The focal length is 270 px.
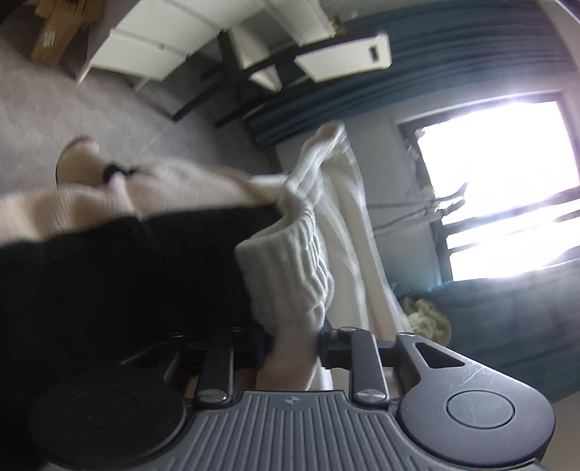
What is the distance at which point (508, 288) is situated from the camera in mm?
1353

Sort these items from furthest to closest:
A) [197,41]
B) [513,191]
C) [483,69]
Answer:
[513,191] → [483,69] → [197,41]

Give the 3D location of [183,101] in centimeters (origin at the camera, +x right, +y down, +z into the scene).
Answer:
(-58.6, -79.6, 118.3)

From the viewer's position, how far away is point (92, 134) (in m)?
0.71

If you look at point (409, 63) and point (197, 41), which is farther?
point (409, 63)

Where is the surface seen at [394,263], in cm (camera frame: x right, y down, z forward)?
(65.4, 7.6, 168.5)

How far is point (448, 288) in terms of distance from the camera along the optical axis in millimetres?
1505

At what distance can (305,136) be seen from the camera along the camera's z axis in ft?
5.70

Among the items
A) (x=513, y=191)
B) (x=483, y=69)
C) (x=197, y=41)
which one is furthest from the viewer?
(x=513, y=191)

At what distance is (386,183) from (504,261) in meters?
1.06

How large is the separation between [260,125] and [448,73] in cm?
132.1

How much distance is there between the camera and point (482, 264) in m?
1.59

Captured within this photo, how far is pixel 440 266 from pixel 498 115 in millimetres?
1209

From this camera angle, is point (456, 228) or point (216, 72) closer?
point (216, 72)

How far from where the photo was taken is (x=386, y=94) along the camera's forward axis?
1.42 metres

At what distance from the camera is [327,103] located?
1517mm

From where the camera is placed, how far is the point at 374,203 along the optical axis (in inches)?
65.05

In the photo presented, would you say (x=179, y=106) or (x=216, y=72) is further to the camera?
(x=216, y=72)

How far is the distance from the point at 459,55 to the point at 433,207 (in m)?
1.07

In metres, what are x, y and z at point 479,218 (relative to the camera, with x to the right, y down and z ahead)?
(1.290, -0.236, 1.568)

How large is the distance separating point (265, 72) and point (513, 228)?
1.87 m

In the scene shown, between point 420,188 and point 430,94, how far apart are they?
2.130 ft

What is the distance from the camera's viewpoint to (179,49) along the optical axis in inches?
29.30
